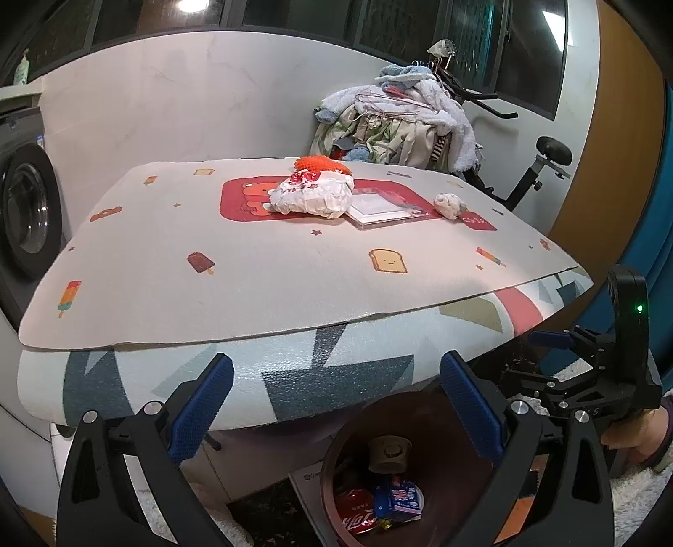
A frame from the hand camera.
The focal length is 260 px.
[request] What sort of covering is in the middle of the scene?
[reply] A pale mat printed with food pictures such as popsicles and bread lies over a geometric-patterned cloth.
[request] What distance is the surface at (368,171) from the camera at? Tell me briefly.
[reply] Close to 581 mm.
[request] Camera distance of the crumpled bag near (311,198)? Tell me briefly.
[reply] 316 mm from the camera.
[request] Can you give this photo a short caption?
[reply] Gripper facing a table in a laundry area
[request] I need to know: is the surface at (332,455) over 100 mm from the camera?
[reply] yep
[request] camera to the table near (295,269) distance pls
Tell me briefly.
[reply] Maybe 251 mm.
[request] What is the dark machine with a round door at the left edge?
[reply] A front-loading washing machine
